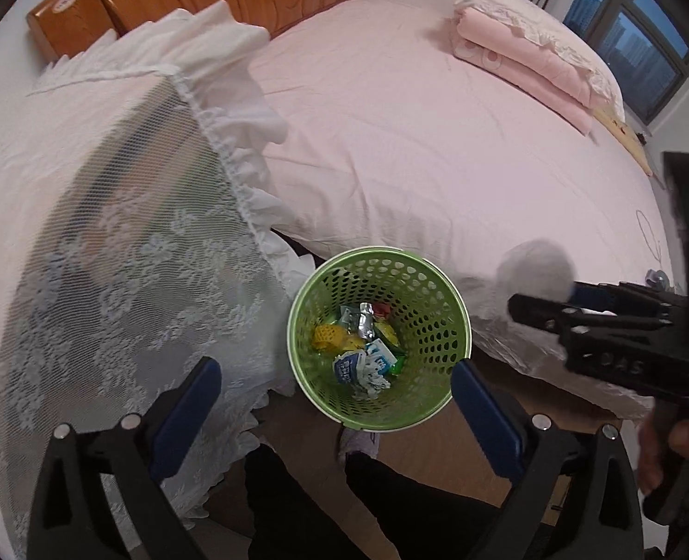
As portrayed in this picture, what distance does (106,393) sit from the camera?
17.3 centimetres

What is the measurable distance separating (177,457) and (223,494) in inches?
37.75

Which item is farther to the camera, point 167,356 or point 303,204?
point 303,204

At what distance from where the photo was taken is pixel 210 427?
0.42 m

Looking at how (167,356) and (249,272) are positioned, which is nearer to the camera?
(167,356)

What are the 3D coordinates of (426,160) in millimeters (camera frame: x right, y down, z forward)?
(164, -238, 518)

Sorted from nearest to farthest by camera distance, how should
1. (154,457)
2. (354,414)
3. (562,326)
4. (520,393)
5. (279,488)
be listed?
(154,457), (562,326), (354,414), (279,488), (520,393)

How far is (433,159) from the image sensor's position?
1.711ft

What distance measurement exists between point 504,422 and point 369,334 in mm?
495

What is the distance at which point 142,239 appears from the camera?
172mm

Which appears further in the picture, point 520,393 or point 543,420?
point 520,393

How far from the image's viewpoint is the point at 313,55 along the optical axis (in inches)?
24.92

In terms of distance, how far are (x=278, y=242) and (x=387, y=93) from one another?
513 mm

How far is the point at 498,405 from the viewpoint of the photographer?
7.5cm

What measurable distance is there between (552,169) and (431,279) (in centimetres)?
55.3

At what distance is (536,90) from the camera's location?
0.69 metres

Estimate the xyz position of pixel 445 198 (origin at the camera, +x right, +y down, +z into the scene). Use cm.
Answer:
(18.8, -15.1, 48.9)

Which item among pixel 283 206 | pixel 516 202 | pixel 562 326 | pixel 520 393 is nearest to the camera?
pixel 562 326

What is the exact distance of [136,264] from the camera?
17.5cm

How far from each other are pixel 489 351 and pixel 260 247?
1.919 feet

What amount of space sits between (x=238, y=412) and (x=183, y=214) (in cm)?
45.9

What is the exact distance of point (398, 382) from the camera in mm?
544

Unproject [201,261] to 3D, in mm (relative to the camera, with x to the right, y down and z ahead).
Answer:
(-132, -18, 239)
